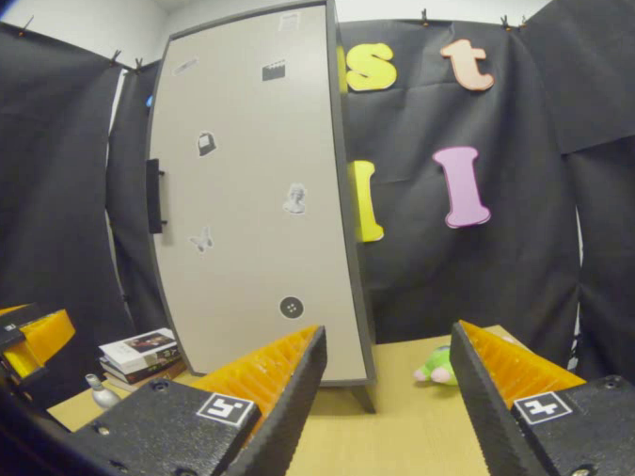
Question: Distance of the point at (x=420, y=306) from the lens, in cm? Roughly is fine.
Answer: 106 cm

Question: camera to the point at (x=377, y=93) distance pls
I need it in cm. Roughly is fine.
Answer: 102 cm

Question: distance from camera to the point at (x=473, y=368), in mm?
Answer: 102 mm

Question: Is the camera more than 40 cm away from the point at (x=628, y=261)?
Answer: yes

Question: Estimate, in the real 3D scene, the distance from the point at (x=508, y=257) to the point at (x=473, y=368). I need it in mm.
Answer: 1066 mm

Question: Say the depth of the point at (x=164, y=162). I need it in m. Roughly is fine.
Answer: 0.53 m

